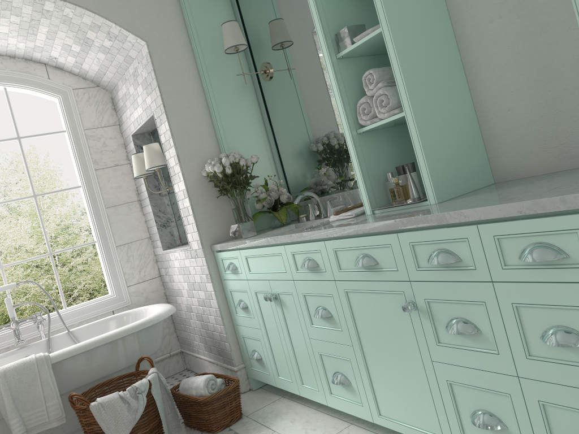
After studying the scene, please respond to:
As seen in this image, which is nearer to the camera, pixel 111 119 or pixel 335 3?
pixel 335 3

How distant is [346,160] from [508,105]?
123cm

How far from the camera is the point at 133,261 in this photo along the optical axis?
4669 millimetres

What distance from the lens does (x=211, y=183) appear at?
388cm

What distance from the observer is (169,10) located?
3.90 meters

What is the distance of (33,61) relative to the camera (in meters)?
4.46

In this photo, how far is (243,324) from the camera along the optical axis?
3638mm

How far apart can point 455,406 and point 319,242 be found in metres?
0.98

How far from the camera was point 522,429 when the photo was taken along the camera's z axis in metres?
1.82

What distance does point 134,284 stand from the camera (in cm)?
465

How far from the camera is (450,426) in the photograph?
2.12 meters

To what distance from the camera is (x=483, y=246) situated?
1.78m

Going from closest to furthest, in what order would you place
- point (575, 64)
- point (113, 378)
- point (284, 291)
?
point (575, 64)
point (284, 291)
point (113, 378)

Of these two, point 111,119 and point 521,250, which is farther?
point 111,119

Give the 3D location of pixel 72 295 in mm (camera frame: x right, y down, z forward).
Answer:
(-3910, 1797, 9009)

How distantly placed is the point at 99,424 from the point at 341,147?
2.25m

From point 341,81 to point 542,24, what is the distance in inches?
38.1

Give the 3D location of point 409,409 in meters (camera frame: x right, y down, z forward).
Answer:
(0.56, 1.00, 2.33)

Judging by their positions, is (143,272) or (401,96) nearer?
(401,96)

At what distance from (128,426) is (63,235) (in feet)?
23.0

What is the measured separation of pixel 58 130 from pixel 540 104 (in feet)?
29.2

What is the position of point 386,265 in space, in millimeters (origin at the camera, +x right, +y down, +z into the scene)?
(432, 309, 2233)

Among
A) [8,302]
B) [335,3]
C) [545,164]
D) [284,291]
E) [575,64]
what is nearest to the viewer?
[575,64]
